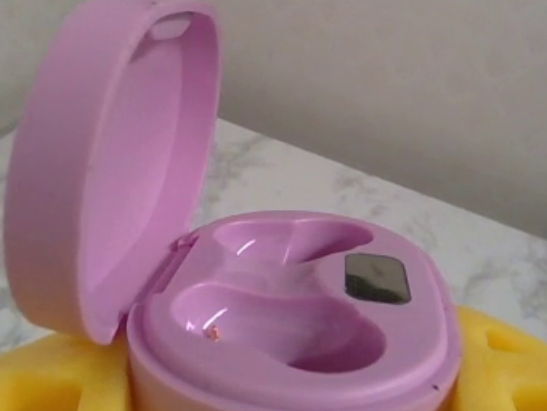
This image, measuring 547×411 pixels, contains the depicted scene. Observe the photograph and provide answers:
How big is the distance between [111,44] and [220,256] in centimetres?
3.7

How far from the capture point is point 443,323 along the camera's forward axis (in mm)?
73

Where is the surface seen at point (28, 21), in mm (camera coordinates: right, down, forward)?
(-279, -209, 704)

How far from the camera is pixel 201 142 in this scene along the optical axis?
0.352 feet

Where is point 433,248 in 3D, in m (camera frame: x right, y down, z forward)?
(0.166, 0.043, 0.653)

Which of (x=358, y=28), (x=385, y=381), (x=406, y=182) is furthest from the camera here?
(x=406, y=182)

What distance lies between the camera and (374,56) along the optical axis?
2.467ft

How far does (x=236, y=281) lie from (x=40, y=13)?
728 millimetres

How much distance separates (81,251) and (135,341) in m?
0.013

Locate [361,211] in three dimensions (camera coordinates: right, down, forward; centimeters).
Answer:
(9.6, 0.5, 68.7)

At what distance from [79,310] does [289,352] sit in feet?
0.083

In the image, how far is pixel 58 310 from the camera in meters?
0.068

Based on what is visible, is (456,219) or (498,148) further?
(498,148)

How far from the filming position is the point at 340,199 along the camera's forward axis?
69.8 cm

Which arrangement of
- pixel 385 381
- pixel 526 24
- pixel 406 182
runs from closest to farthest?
1. pixel 385 381
2. pixel 526 24
3. pixel 406 182

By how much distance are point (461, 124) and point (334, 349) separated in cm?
71.9

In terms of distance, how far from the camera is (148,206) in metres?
0.100

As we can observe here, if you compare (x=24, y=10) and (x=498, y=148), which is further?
(x=498, y=148)

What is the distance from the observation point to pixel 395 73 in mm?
752

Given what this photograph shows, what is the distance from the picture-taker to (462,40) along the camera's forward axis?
0.698 metres

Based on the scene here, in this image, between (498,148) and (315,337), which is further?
(498,148)

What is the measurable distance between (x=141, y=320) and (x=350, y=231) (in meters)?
0.038

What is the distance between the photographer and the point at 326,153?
2.787ft
